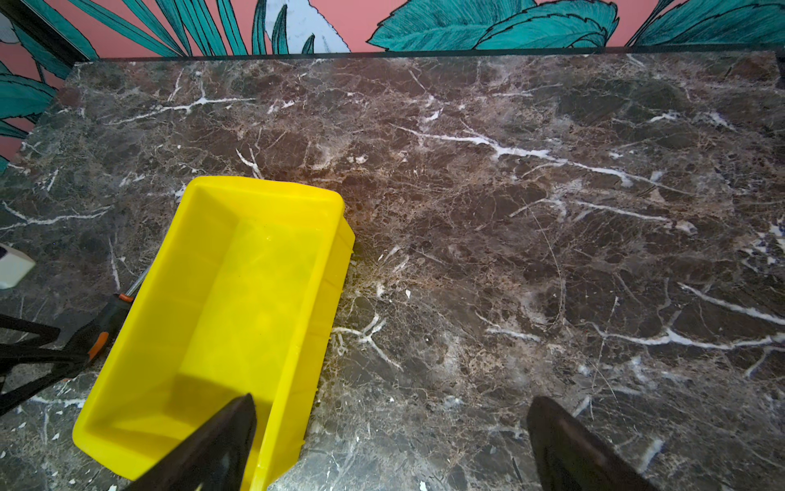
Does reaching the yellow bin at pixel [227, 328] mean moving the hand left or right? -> Hmm, left.
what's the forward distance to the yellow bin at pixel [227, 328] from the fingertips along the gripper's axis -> Close to 17.4 cm.
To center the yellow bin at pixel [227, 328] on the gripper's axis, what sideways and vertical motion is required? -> Move 17.5 cm to the left and 11.9 cm down.
